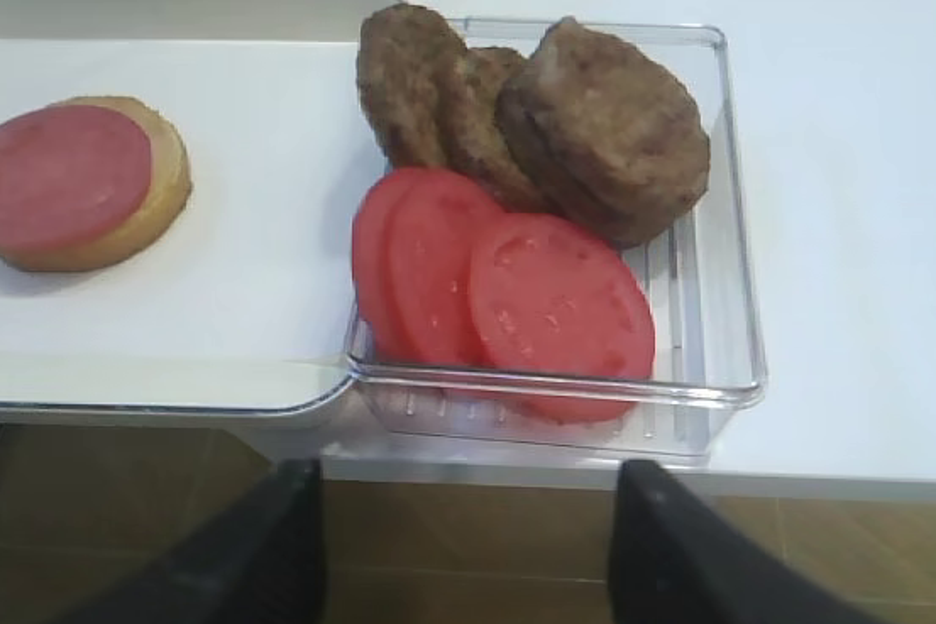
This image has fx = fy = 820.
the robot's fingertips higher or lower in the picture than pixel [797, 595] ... higher
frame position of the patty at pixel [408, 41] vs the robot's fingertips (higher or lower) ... higher
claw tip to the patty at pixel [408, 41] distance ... 0.247 meters
